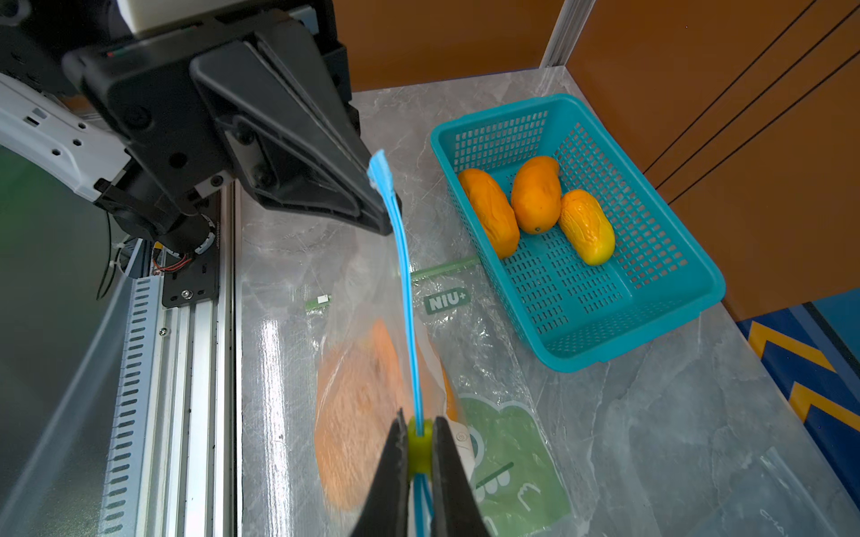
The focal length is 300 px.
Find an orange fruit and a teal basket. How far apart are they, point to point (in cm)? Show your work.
Orange fruit: pixel (535, 194), depth ~ 44.4 cm
Teal basket: pixel (583, 312), depth ~ 44.3 cm
Gap in the image plane ~ 17.6 cm
Depth gap = 44.4 - 44.3 = 0.1 cm
Distance = sqrt(gap in the image plane**2 + depth gap**2) = sqrt(17.6**2 + 0.1**2) = 17.6 cm
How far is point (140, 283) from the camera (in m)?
0.432
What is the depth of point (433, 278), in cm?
45.6
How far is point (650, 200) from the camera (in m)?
0.410
